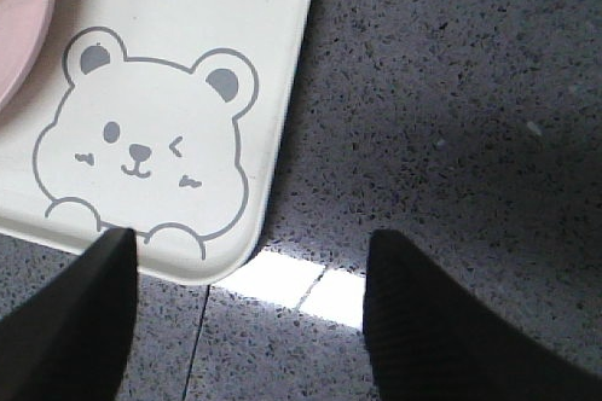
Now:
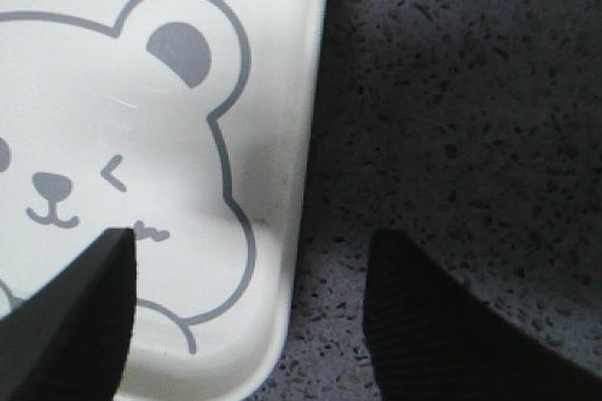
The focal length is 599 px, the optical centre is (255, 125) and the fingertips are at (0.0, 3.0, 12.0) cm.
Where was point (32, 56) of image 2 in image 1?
[144, 80]
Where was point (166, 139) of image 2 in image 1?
[208, 129]
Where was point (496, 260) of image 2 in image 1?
[376, 207]
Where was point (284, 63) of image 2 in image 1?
[274, 92]
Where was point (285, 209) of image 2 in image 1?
[267, 171]
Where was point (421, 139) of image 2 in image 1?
[341, 139]
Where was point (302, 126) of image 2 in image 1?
[281, 126]
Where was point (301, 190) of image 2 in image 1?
[276, 162]
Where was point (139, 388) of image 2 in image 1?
[169, 271]
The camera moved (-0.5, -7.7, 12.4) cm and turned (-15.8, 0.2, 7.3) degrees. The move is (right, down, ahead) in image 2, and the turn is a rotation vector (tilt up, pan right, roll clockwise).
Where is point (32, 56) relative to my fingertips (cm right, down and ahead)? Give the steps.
In image 1: (144, 80)
Lens distortion: small
With the camera's turn undone = (144, 80) rotated by (15.8, -0.2, -7.3) degrees = (119, -78)
Disparity in y = -78 − 56 = -134 px
Pixels from centre = -78 − 125 = -203 px
Depth = (focal length × move down − pixels from centre × move ahead) ÷ disparity = (599 × (-7.7) − (-203) × 12.4) ÷ (-134) = (-4612.3 − (-2517.2)) ÷ (-134) = -2095.1 ÷ (-134) = 15.6 cm
Right of the camera = (x − centre x) × depth ÷ focal length = (32 − 255) × 15.6 ÷ 599 = -5.8 cm
Down from the camera = (y − centre y) × depth ÷ focal length = (56 − 125) × 15.6 ÷ 599 = -1.8 cm
Offset = (right, down, depth) − fingertips = (-5.8, -1.8, 15.6) − (0.0, 3.0, 12.0) = (-5.8, -4.8, 3.6) cm
Would the fingertips close on that exact spot? no
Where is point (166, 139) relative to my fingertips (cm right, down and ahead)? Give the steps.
In image 1: (208, 129)
Lens distortion: small
With the camera's turn undone = (208, 129) rotated by (15.8, -0.2, -7.3) degrees = (194, -33)
Disparity in y = -33 − 139 = -172 px
Pixels from centre = -33 − 125 = -158 px
Depth = (focal length × move down − pixels from centre × move ahead) ÷ disparity = (599 × (-7.7) − (-158) × 12.4) ÷ (-172) = (-4612.3 − (-1959.2)) ÷ (-172) = -2653.1 ÷ (-172) = 15.4 cm
Right of the camera = (x − centre x) × depth ÷ focal length = (166 − 255) × 15.4 ÷ 599 = -2.3 cm
Down from the camera = (y − centre y) × depth ÷ focal length = (139 − 125) × 15.4 ÷ 599 = 0.4 cm
Offset = (right, down, depth) − fingertips = (-2.3, 0.4, 15.4) − (0.0, 3.0, 12.0) = (-2.3, -2.6, 3.4) cm
Would the fingertips close on that exact spot? no
